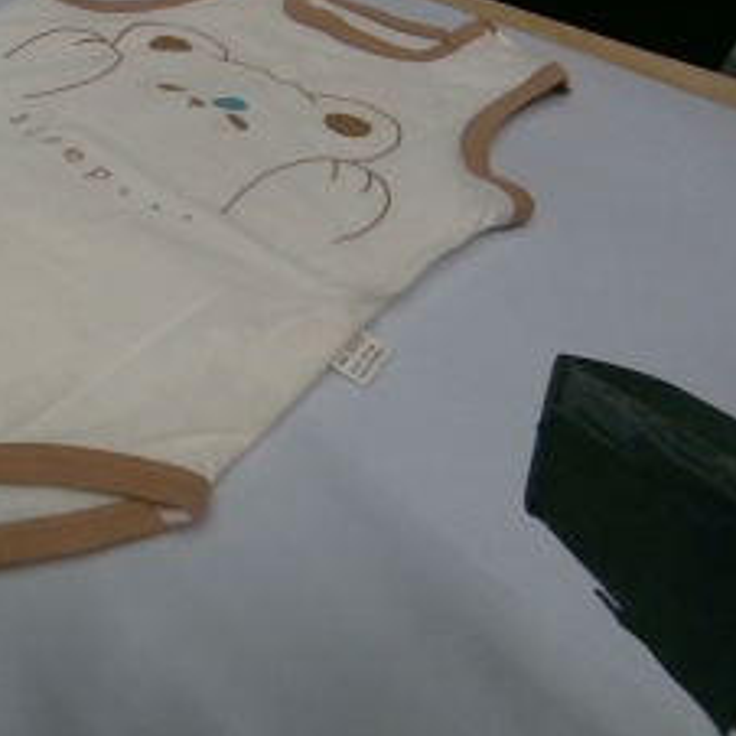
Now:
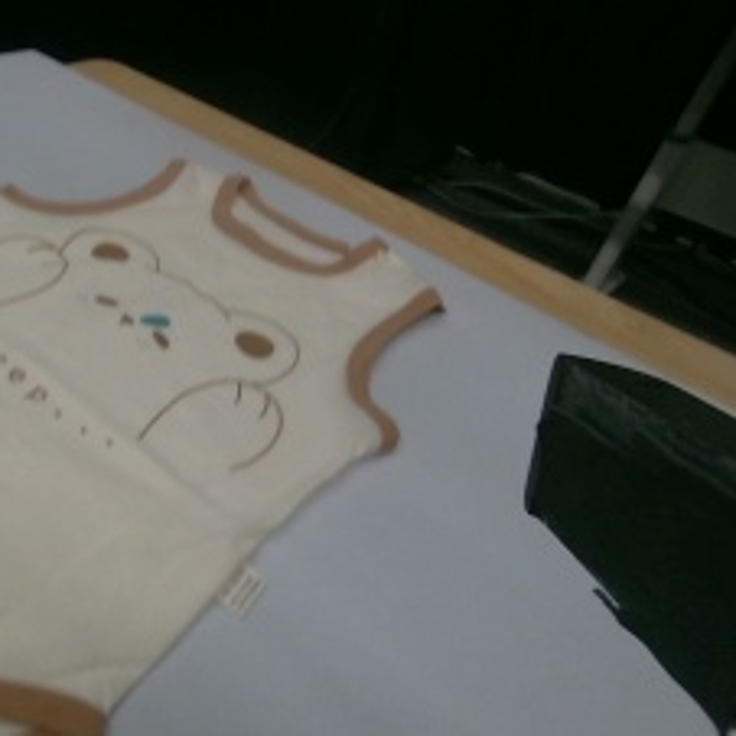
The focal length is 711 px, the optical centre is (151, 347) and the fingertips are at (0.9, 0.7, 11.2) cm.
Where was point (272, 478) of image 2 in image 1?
[386, 248]
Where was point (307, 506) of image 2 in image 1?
[432, 275]
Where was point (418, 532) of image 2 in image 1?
[569, 300]
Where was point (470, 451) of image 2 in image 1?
[620, 221]
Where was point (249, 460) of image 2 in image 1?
[355, 233]
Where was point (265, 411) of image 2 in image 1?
[368, 186]
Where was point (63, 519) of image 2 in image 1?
[140, 290]
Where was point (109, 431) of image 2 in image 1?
[185, 207]
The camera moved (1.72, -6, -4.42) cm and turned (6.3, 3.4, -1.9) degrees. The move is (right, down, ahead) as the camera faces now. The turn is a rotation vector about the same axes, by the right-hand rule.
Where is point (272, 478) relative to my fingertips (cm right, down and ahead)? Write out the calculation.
In image 1: (386, 248)
Lens distortion: small
With the camera's turn undone = (386, 248) rotated by (-6.3, -3.4, 1.9) degrees = (340, 335)
Disparity in y = 335 - 478 = -143 px
Pixels from centre = 335 - 347 = -12 px
Depth = (focal length × move down - pixels from centre × move ahead) / disparity = (711 × (-6) - (-12) × (-4.42)) / (-143) = (-4266 - 53.04) / (-143) = -4319.04 / (-143) = 30.2 cm
Right of the camera = (x - centre x) × depth / focal length = (272 - 151) × 30.2 / 711 = 5.1 cm
Down from the camera = (y - centre y) × depth / focal length = (478 - 347) × 30.2 / 711 = 5.6 cm
Offset = (right, down, depth) - fingertips = (5.1, 5.6, 30.2) - (0.9, 0.7, 11.2) = (4.2, 4.9, 19.0) cm
Would closing now pinch that exact spot? no
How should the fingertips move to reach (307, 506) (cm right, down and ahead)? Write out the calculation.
In image 1: (432, 275)
Lens distortion: small
With the camera's turn undone = (432, 275) rotated by (-6.3, -3.4, 1.9) degrees = (384, 363)
Disparity in y = 363 - 506 = -143 px
Pixels from centre = 363 - 347 = 16 px
Depth = (focal length × move down - pixels from centre × move ahead) / disparity = (711 × (-6) - 16 × (-4.42)) / (-143) = (-4266 - (-70.72)) / (-143) = -4195.28 / (-143) = 29.3 cm
Right of the camera = (x - centre x) × depth / focal length = (307 - 151) × 29.3 / 711 = 6.4 cm
Down from the camera = (y - centre y) × depth / focal length = (506 - 347) × 29.3 / 711 = 6.6 cm
Offset = (right, down, depth) - fingertips = (6.4, 6.6, 29.3) - (0.9, 0.7, 11.2) = (5.5, 5.9, 18.1) cm
Would closing now pinch that exact spot? no
